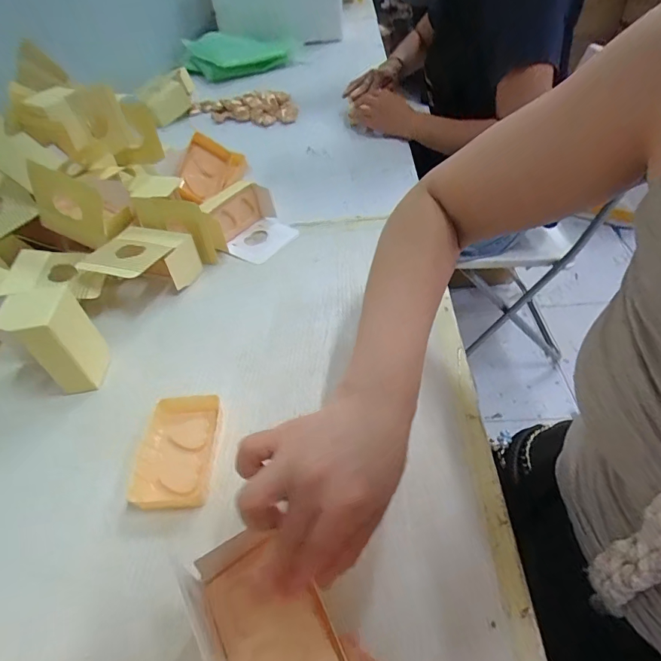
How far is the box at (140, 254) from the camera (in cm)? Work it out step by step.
Opposite edges: (88, 254), (198, 277)
Physical size ≈ 14.4 cm
Size in pixels = √((198 − 88)² + (277 − 254)²) = 112 px
Focal length ≈ 420 px
Distance = focal length × physical size / size in pixels = 420 × 14.4 / 112 = 54.0 cm
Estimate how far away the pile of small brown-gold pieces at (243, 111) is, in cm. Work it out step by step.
Opposite edges: (189, 109), (298, 109)
Physical size ≈ 26.5 cm
Size in pixels = 298 − 189 = 109 px
Distance = focal length × physical size / size in pixels = 420 × 26.5 / 109 = 102.1 cm
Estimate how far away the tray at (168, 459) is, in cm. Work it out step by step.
Opposite edges: (187, 396), (163, 509)
Physical size ≈ 10.2 cm
Size in pixels = √((187 − 163)² + (509 − 396)²) = 116 px
Distance = focal length × physical size / size in pixels = 420 × 10.2 / 116 = 36.9 cm
